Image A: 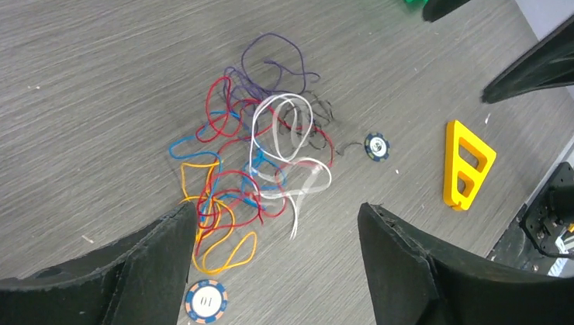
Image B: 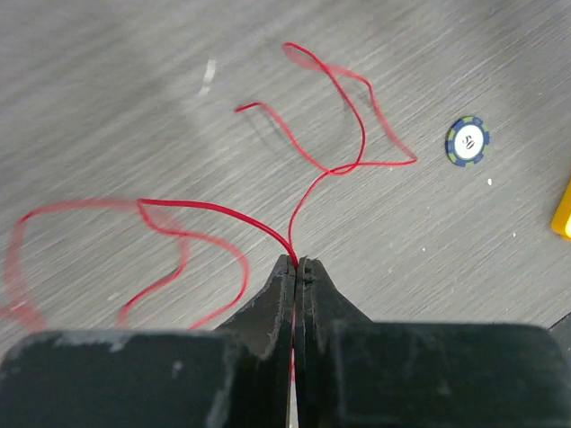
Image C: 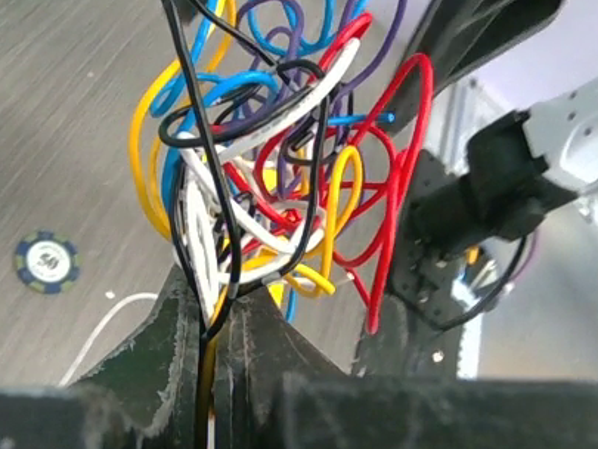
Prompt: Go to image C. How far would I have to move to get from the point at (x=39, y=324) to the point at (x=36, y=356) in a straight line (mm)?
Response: 20

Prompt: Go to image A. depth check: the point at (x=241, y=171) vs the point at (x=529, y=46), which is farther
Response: point at (x=529, y=46)

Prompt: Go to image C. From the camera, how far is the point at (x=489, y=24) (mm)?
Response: 215

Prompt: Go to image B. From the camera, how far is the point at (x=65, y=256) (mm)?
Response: 257

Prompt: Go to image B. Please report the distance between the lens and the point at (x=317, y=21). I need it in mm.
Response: 254

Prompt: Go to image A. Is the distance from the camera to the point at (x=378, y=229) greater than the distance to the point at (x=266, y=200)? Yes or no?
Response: No.

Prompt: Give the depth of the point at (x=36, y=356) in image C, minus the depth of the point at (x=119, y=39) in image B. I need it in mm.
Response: 121

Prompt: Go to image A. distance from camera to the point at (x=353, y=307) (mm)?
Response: 385

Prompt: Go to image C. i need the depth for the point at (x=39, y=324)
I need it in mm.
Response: 362

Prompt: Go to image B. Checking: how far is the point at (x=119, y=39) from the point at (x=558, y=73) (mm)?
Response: 333

